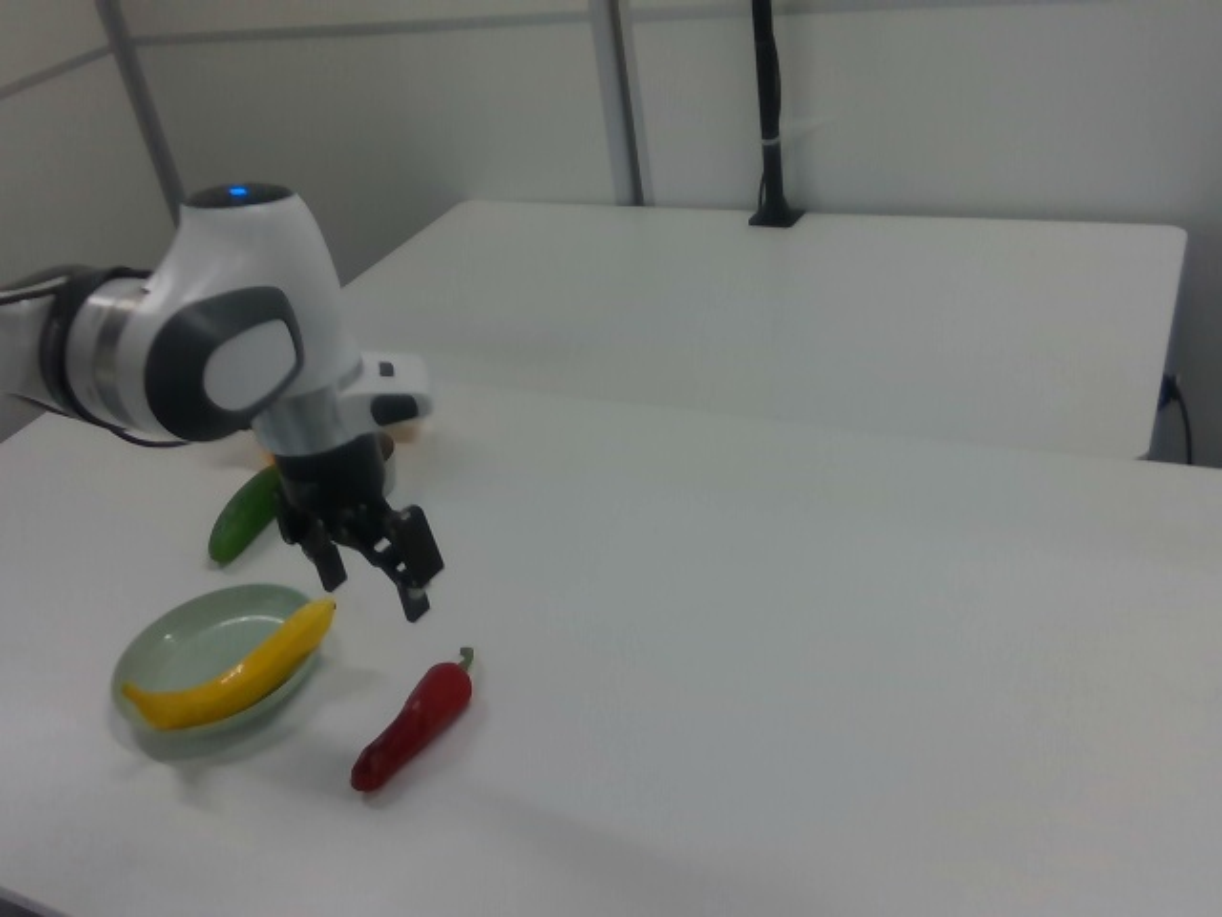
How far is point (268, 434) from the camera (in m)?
0.81
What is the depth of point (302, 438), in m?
0.80
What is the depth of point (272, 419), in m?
0.80
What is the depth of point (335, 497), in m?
0.84
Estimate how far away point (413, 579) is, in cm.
86.6
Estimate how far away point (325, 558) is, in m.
0.94
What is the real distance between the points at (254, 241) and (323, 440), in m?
0.15
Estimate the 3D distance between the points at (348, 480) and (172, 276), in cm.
19.8
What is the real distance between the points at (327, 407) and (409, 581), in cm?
16.0
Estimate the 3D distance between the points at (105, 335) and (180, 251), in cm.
6.9
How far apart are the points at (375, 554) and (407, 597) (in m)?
0.05
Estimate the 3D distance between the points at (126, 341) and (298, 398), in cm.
12.8
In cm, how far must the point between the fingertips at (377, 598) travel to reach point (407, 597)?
5.5
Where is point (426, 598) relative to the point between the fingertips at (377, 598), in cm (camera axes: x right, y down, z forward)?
4.6, -0.4, -3.6
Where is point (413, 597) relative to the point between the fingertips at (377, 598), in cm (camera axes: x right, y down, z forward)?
3.7, -0.7, -4.7
